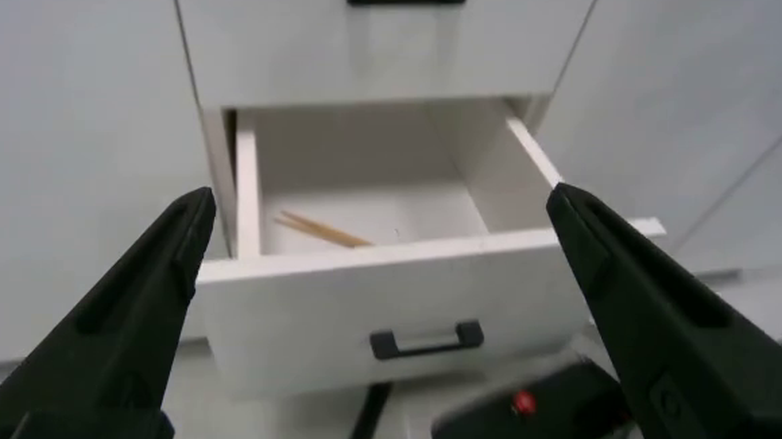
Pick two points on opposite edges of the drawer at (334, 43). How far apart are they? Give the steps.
Real span ≈ 35.8 cm
Endpoints: (188, 43), (572, 43)
Span in pixels = 572 − 188 = 384 px
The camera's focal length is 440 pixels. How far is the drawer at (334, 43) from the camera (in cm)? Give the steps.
Depth = focal length × real span / span in pixels = 440 × 35.8 / 384 = 41.0 cm
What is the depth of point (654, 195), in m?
0.686
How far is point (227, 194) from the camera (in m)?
0.495
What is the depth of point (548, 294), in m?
0.400
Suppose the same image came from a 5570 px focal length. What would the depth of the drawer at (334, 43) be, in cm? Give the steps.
Depth = focal length × real span / span in pixels = 5570 × 35.8 / 384 = 519.3 cm
